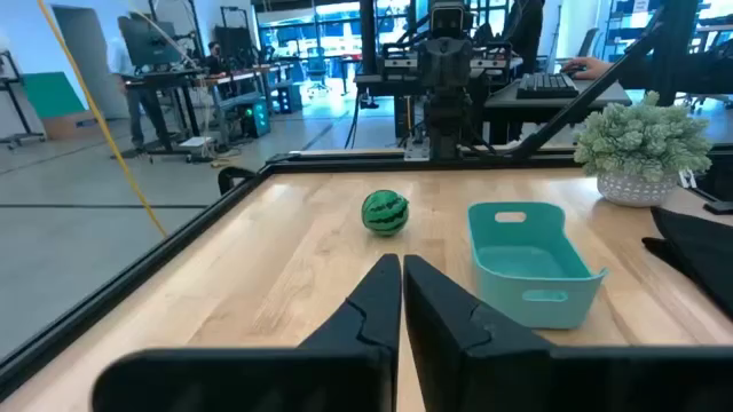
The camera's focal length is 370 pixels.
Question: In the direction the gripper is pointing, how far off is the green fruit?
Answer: 0.335 m

